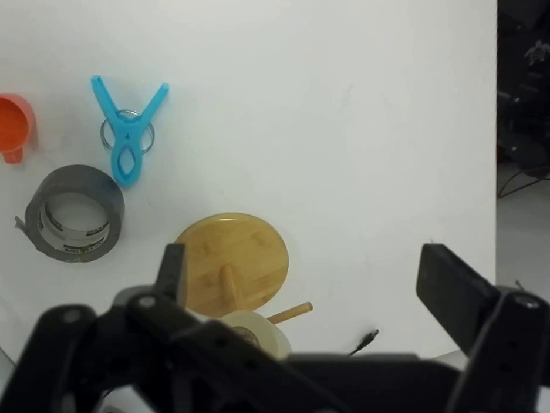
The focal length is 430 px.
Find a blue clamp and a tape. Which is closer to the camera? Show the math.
Blue clamp: pixel (128, 127), depth: about 45.6 cm
Tape: pixel (67, 244), depth: about 50.5 cm
Comparison: 45.6 < 50.5
Answer: blue clamp
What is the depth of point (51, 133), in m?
0.47
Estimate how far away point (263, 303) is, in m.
0.60
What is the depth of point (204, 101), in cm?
47.2
